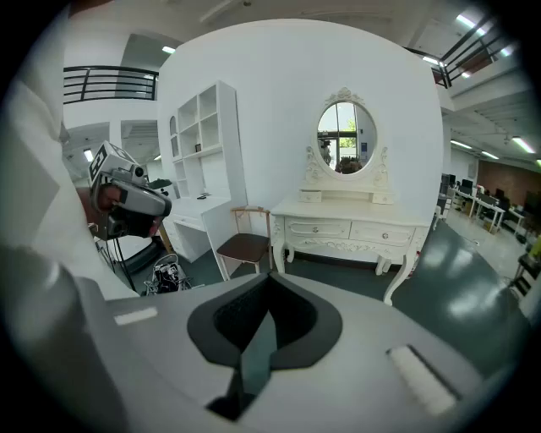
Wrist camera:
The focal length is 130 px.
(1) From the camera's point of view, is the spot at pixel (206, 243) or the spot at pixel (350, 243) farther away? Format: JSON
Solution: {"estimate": "spot at pixel (206, 243)"}
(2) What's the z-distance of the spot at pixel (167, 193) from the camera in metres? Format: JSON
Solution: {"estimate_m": 1.70}
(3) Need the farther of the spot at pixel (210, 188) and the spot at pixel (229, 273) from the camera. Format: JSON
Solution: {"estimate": "spot at pixel (210, 188)"}
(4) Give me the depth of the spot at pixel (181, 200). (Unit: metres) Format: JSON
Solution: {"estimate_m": 1.53}
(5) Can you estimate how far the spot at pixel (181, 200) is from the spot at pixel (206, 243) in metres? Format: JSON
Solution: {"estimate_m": 0.70}
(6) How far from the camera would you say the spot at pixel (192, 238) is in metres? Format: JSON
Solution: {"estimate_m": 1.44}
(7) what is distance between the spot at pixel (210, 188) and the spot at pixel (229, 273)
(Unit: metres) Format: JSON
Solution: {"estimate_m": 1.04}
